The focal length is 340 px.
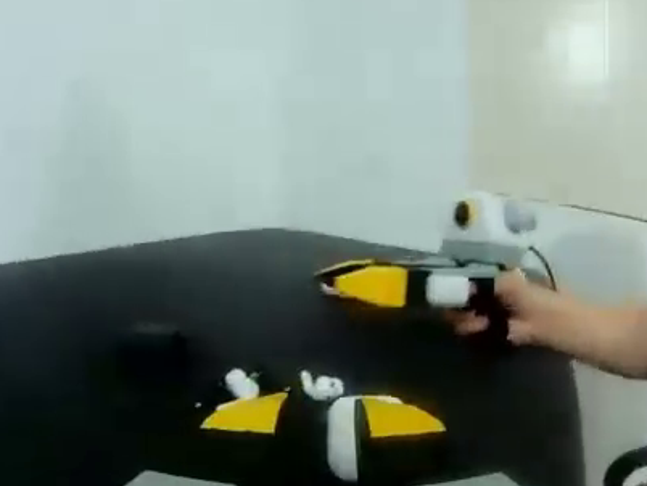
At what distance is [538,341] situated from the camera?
10.34 inches

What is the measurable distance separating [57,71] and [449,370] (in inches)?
26.02

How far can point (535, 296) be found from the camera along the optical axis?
0.261 m

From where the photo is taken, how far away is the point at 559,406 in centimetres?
18.0

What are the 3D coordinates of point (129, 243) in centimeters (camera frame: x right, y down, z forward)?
(-37.1, 0.2, 58.0)

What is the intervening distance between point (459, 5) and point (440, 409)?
2.754 ft

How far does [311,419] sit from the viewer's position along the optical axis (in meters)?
0.174

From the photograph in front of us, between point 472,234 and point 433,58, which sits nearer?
point 472,234

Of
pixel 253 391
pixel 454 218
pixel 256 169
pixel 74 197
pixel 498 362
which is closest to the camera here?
pixel 253 391

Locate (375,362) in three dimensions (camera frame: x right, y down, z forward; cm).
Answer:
(4.0, 9.3, 25.1)

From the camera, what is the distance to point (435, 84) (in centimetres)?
69.5

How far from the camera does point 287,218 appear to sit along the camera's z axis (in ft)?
3.108

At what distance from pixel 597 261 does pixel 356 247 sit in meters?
0.549

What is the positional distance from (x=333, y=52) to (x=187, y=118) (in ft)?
1.414

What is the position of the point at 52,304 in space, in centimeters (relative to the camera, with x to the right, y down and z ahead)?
(-28.2, 6.5, 26.8)

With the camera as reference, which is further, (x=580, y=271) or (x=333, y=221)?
(x=333, y=221)

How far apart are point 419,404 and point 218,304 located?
0.228 metres

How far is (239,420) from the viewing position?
8.8 centimetres

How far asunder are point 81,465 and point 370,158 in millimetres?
798

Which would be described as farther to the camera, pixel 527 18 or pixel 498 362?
pixel 527 18

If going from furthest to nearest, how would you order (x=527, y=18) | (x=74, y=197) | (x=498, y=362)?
(x=527, y=18), (x=74, y=197), (x=498, y=362)

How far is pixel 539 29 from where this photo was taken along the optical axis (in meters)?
0.539

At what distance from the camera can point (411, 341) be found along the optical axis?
290 mm
